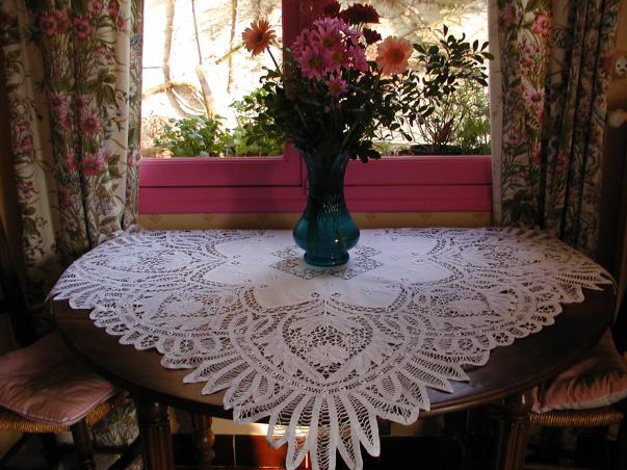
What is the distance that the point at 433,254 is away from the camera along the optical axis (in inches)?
55.4

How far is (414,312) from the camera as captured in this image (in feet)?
3.46

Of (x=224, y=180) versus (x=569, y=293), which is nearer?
(x=569, y=293)

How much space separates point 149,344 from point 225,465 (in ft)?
3.65

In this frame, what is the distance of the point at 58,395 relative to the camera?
120 cm

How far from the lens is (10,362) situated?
52.2 inches

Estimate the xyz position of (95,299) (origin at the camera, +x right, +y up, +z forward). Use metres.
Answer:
(-0.46, -0.14, 1.14)

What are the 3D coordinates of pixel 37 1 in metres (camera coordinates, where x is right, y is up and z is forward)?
(-0.72, 0.61, 1.43)

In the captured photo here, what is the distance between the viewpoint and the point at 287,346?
0.93 m

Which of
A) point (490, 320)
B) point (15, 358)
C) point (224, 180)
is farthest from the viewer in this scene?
point (224, 180)

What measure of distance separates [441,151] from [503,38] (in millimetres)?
390

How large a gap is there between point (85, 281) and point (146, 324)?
0.31m

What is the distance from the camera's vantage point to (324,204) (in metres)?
1.27

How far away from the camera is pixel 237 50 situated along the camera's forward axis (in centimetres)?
172

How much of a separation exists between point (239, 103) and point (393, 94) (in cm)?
71

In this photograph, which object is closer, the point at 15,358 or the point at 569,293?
the point at 569,293

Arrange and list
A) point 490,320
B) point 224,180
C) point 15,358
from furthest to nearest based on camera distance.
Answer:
point 224,180, point 15,358, point 490,320

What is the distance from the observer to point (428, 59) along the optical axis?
1.26 m

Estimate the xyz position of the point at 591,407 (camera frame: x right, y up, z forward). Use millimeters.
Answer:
(597, -370, 1177)

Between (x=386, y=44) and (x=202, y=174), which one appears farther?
(x=202, y=174)

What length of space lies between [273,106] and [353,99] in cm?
17

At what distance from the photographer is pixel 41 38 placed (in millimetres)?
1455

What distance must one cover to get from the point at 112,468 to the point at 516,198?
132 centimetres
